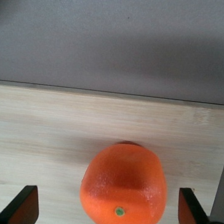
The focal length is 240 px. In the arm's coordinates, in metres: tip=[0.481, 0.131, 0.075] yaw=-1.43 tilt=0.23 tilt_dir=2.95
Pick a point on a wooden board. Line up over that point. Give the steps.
Wooden board: at (49, 127)
Where the gripper would land: (111, 185)
Gap right in the image ≈ -0.065 m
Gap up in the image ≈ 0.027 m
Image right, in the arm's axes = (cos(yaw), sin(yaw)) = (cos(-1.43), sin(-1.43)) = (0.140, -0.990)
Image up, in the arm's axes = (-sin(yaw), cos(yaw)) = (0.990, 0.140)
Move = gap right · image right + gap up · image up = -0.065 · (0.140, -0.990) + 0.027 · (0.990, 0.140) = (0.018, 0.068) m
Goal = tip + move = (0.481, 0.131) + (0.018, 0.068) = (0.499, 0.199) m
Length of the move = √(0.018² + 0.068²) = 0.070 m
Lined up already (within 0.02 m)? 0.070 ≥ 0.02, so no
